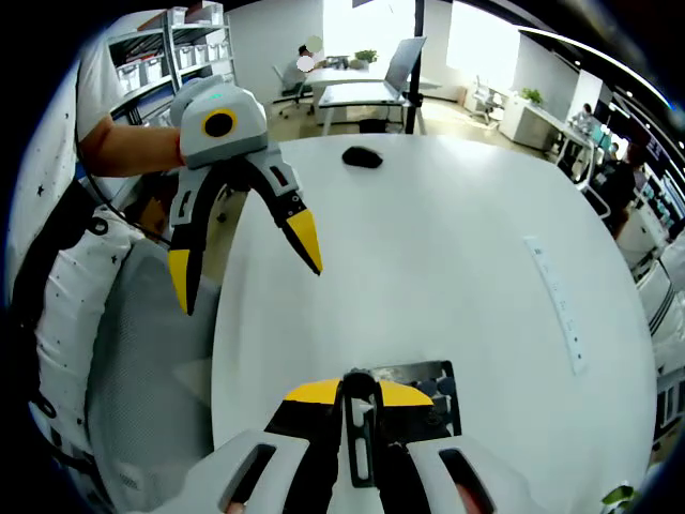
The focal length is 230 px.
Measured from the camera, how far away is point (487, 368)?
255 millimetres

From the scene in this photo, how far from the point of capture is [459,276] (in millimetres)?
332

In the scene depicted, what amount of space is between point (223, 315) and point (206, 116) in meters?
0.271

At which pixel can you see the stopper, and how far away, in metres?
(358, 380), 0.115 metres

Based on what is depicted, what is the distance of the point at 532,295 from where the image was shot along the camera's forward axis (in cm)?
31.2

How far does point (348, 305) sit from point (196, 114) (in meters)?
0.281

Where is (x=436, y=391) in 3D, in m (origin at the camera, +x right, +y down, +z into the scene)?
(0.079, 0.112, 0.188)

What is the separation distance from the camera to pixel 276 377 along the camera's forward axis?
0.254 m

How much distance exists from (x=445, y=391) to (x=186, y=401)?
0.329 meters

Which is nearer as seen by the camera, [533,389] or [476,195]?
[533,389]

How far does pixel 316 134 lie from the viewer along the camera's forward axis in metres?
2.179

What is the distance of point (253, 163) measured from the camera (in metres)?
0.166

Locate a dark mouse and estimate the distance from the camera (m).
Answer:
[362, 157], 0.479 m

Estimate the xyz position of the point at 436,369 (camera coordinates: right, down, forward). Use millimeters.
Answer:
(88, 102, 219)

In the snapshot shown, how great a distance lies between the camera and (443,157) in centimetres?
53.1

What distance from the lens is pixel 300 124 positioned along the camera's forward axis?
238.3 centimetres

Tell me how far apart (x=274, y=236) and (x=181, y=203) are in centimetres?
23.6

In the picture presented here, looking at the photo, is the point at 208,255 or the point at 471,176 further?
the point at 208,255

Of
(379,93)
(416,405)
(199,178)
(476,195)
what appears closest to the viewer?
(416,405)
